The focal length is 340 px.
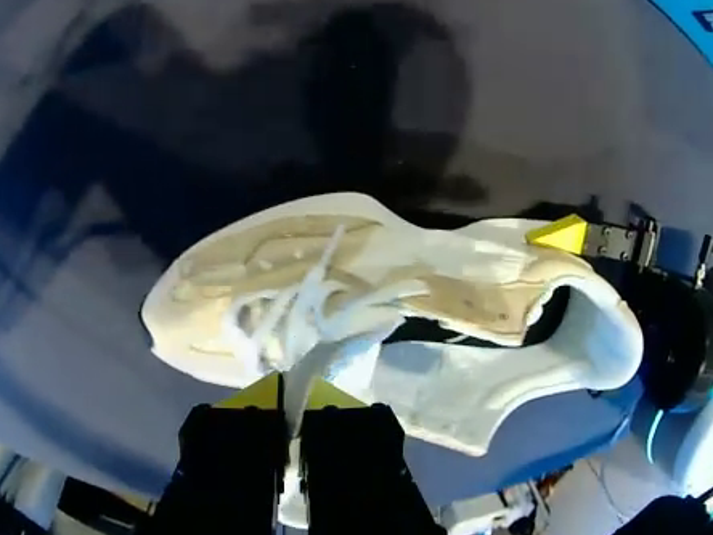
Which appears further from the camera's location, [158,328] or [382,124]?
[382,124]

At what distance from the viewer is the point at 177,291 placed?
0.149 meters

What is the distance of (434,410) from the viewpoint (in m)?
0.176

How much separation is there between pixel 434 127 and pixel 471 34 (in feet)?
0.231

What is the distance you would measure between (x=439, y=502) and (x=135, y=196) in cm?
49.3

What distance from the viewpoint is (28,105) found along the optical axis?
0.439 ft

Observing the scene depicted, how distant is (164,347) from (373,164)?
0.512 ft

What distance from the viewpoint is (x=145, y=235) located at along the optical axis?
0.189m

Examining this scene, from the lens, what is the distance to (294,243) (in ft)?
0.501

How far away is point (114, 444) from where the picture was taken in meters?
0.267

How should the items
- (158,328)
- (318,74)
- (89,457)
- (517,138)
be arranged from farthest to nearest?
(89,457) > (517,138) > (318,74) > (158,328)

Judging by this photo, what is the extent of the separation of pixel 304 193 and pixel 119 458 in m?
0.368

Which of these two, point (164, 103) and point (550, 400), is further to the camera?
point (550, 400)

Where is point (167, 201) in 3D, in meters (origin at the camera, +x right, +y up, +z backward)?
(-0.116, 0.040, -0.184)

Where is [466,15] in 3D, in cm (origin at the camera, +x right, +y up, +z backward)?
(7.9, 15.5, -16.4)

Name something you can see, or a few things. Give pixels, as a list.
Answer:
- white tongue [336,360]

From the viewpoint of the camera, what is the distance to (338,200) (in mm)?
184

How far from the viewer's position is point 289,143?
183 mm
